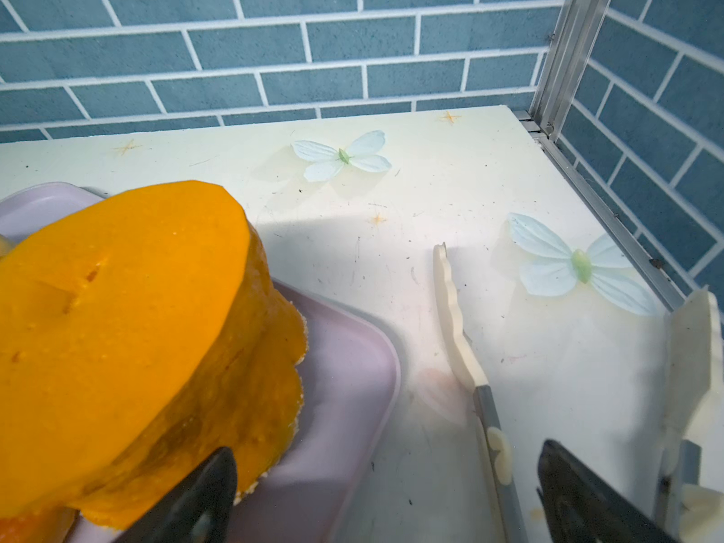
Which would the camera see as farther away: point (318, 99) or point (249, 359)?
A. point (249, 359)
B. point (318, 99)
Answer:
B.
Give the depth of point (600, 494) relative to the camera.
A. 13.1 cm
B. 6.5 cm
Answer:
B.
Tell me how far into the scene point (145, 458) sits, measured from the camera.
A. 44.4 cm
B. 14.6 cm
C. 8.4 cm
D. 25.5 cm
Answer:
C.
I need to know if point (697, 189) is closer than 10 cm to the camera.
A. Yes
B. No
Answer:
B.
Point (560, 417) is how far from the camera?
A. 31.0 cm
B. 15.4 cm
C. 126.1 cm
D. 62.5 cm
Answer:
B.
